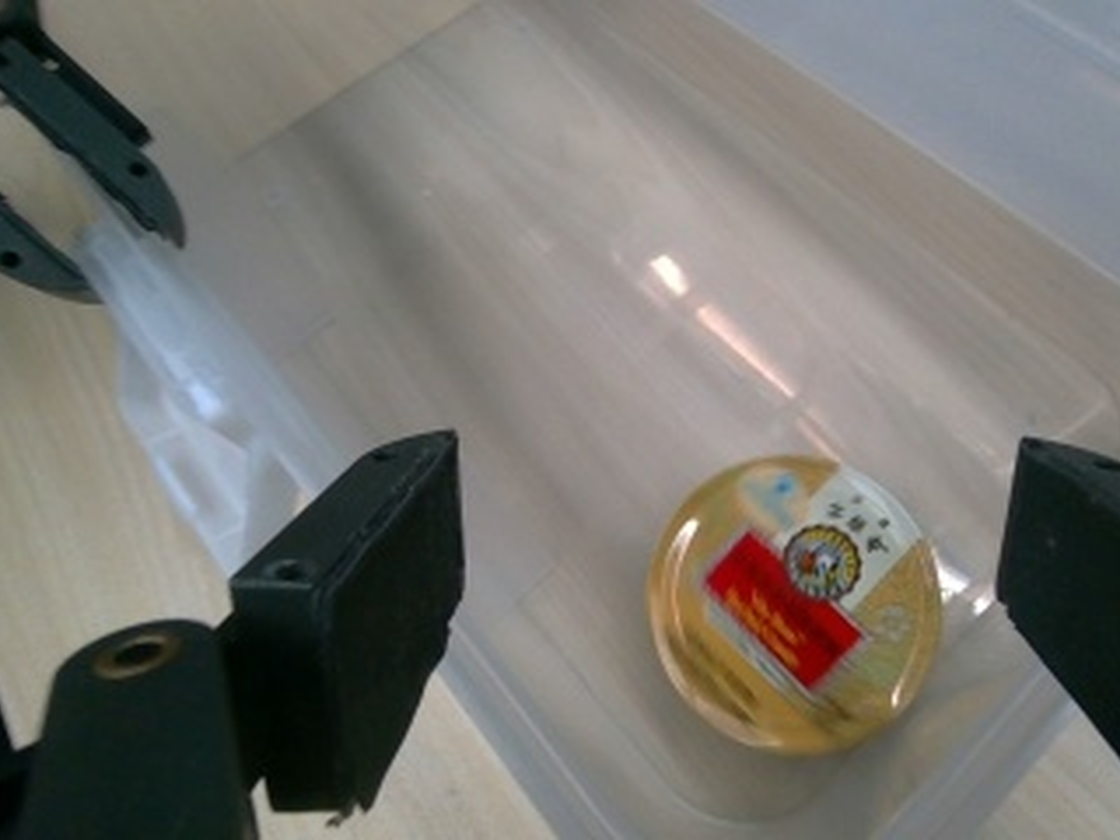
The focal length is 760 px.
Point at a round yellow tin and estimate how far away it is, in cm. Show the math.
Position in the image: (799, 607)
Edge pixels: (662, 538), (925, 670)
Span in the image = √((925 - 662)² + (670 - 538)²) = 294 px
Actual span ≈ 7.0 cm
Distance from the camera = focal length · actual span / span in the image = 760 · 7.0 / 294 = 18.1 cm
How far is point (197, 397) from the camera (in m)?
0.141
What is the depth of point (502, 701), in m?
0.207
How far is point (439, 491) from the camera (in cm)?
8.8
